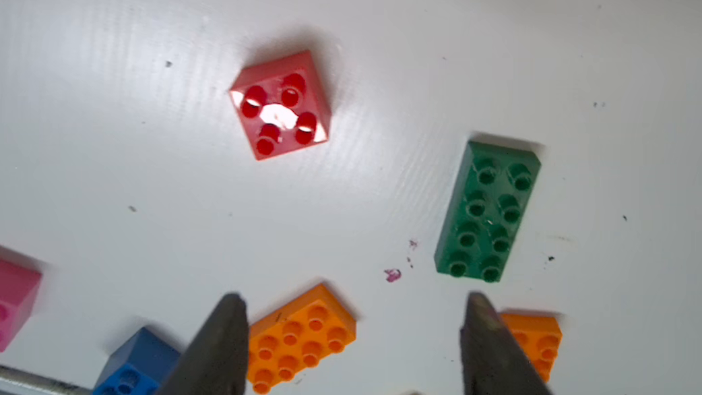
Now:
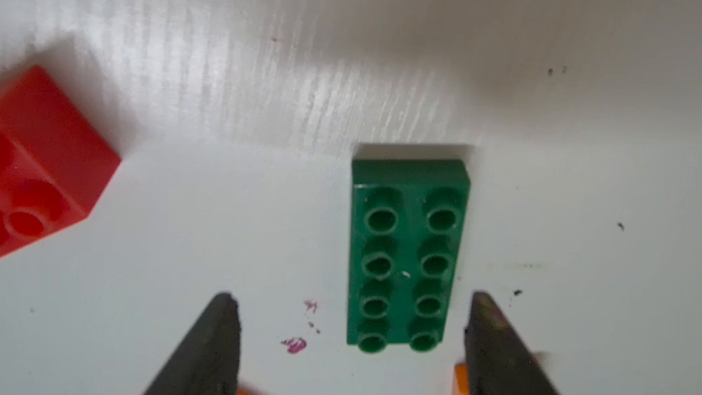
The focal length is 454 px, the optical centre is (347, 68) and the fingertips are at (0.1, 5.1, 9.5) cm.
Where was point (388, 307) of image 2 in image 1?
[475, 242]
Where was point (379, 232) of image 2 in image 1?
[482, 186]
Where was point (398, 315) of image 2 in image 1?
[477, 252]
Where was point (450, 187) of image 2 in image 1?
[527, 165]
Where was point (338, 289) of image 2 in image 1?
[436, 233]
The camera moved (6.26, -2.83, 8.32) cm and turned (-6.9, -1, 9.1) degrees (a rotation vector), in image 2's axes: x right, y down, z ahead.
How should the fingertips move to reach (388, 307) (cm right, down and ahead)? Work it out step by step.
Match in image 1: (475, 242)
Lens distortion: small
Corrected for the turn = (475, 242) rotated by (6.9, 1, -9.1) degrees = (500, 161)
Disparity in y = 161 - 307 = -146 px
Pixels from centre = 161 - 68 = 93 px
Depth = (focal length * move down - pixels from centre * move ahead) / disparity = (454 * (-2.83) - 93 * 8.32) / (-146) = (-1284.82 - 773.76) / (-146) = -2058.58 / (-146) = 14.1 cm
Right of the camera ~ 1.3 cm
Down from the camera ~ 6.9 cm
Offset = (right, down, depth) - fingertips = (1.3, 6.9, 14.1) - (0.1, 5.1, 9.5) = (1.2, 1.8, 4.6) cm
Between the fingers? no
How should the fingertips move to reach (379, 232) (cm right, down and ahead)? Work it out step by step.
Match in image 1: (482, 186)
Lens distortion: small
Corrected for the turn = (482, 186) rotated by (6.9, 1, -9.1) degrees = (500, 107)
Disparity in y = 107 - 232 = -125 px
Pixels from centre = 107 - 68 = 39 px
Depth = (focal length * move down - pixels from centre * move ahead) / disparity = (454 * (-2.83) - 39 * 8.32) / (-125) = (-1284.82 - 324.48) / (-125) = -1609.3 / (-125) = 12.9 cm
Right of the camera ~ 0.9 cm
Down from the camera ~ 4.3 cm
Offset = (right, down, depth) - fingertips = (0.9, 4.3, 12.9) - (0.1, 5.1, 9.5) = (0.8, -0.8, 3.4) cm
Between the fingers? no
